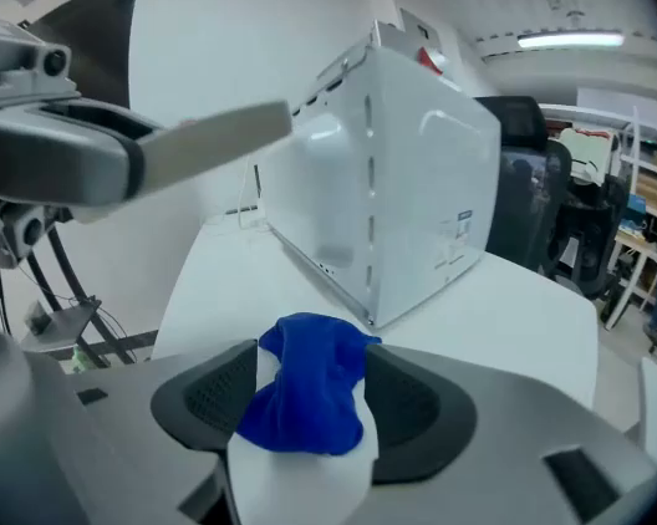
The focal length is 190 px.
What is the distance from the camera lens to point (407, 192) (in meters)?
0.133

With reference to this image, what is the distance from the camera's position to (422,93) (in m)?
0.107

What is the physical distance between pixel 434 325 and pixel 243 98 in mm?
1134

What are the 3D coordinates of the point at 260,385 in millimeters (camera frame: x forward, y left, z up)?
(150, 60, -113)

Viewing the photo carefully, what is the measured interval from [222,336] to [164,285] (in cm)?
100.8

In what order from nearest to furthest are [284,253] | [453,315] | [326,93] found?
[326,93] → [453,315] → [284,253]

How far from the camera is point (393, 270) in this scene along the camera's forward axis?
0.160 metres

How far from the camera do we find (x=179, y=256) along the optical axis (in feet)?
2.725

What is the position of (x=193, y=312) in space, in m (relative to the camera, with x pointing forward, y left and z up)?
(0.233, 0.196, -0.077)

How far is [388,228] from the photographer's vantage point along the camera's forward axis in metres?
0.139

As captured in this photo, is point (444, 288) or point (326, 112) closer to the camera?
point (326, 112)

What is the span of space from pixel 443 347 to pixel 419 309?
6.0 centimetres

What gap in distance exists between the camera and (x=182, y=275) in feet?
1.087

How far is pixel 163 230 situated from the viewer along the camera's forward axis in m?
0.740

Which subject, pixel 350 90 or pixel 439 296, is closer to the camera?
pixel 350 90

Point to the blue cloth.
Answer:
(306,391)

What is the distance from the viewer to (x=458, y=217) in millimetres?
189

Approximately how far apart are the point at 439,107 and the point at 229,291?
0.354 meters
